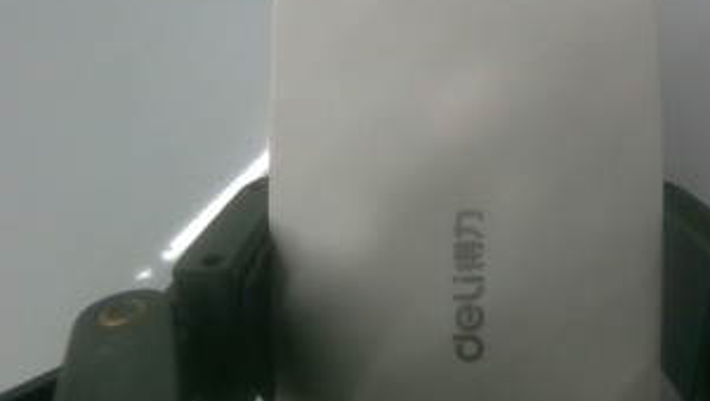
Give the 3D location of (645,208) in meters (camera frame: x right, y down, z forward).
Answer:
(0.048, 0.001, 0.081)

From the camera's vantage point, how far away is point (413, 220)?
0.083 m

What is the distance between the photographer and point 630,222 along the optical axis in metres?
0.081

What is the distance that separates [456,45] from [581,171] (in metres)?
0.029

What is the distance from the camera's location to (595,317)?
0.081 m

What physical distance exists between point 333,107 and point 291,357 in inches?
1.62

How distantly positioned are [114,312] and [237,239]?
1.9 centimetres

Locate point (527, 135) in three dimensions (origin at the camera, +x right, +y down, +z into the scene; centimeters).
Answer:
(2.8, -1.1, 8.1)

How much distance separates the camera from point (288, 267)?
0.085 metres

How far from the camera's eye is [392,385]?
3.29 inches

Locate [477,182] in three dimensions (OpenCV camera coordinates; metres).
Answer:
(0.020, -0.003, 0.082)

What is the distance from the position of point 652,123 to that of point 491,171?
0.029m

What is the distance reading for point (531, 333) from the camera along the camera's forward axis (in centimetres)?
8.1

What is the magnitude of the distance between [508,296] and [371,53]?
0.046 metres

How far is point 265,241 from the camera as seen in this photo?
0.085 meters

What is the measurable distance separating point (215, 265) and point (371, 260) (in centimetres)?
2.4

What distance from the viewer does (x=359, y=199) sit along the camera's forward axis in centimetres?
8.4

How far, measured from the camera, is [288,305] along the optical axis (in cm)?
8.5
